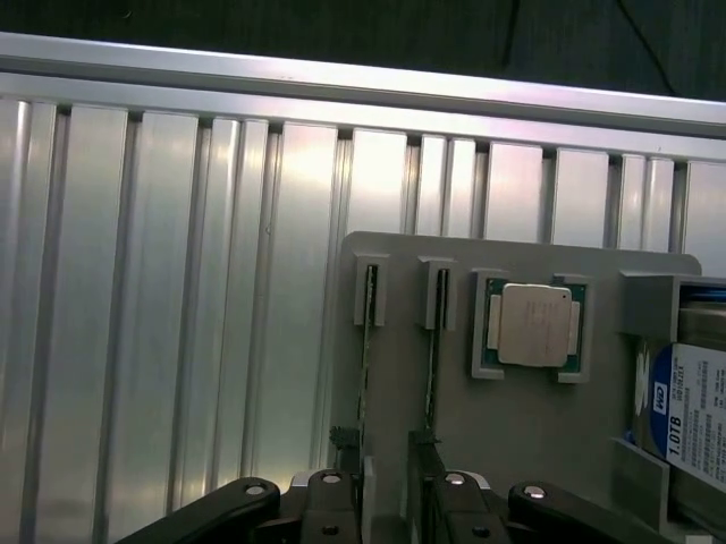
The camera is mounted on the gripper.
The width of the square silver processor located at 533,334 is 1.5 inches.
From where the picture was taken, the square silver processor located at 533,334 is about 9.3 inches away.
